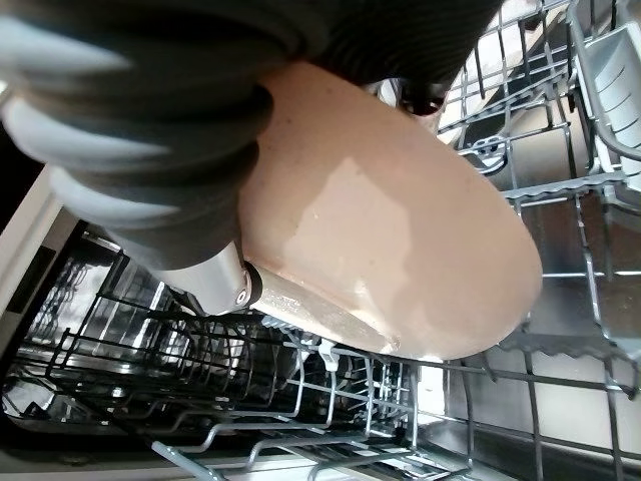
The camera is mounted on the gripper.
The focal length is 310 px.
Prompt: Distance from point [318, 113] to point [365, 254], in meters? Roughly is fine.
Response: It comes to 0.04m.

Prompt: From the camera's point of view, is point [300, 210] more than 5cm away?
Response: yes

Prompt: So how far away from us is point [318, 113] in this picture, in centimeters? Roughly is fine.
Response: It's roughly 7cm from the lens.

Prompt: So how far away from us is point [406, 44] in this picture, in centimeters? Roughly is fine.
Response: I'd estimate 7cm.

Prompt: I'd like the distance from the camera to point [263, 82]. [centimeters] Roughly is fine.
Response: Point [263, 82] sits about 7cm away.

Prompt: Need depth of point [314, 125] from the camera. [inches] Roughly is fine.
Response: Approximately 3in.

